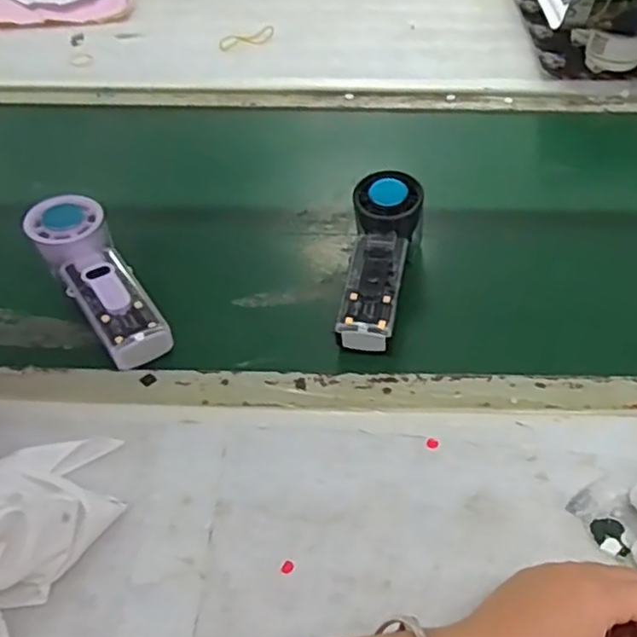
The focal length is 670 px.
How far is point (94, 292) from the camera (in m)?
0.49
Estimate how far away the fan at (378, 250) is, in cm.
53.5
